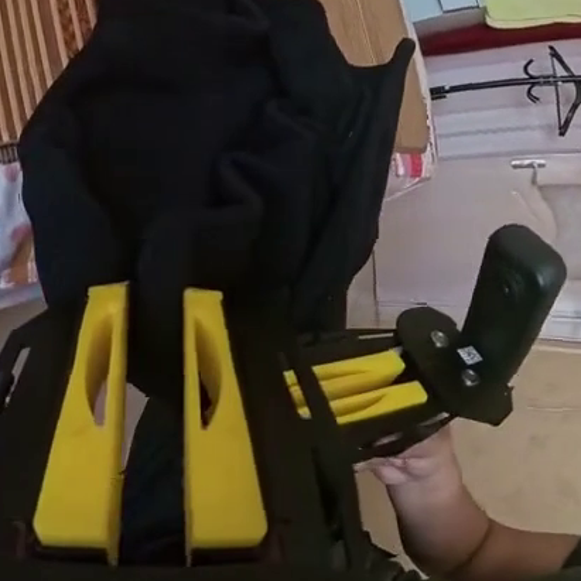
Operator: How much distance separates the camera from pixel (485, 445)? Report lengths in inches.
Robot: The camera is 42.1 inches from pixel (485, 445).
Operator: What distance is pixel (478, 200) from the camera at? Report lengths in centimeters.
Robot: It's 239.1 centimeters away.
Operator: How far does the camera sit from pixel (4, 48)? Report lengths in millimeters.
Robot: 162 millimeters from the camera.
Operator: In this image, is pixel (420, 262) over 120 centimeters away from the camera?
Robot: yes
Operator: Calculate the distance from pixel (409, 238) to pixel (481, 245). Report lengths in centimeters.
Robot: About 47.7 centimeters, straight-line.
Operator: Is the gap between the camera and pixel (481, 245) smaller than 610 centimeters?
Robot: yes
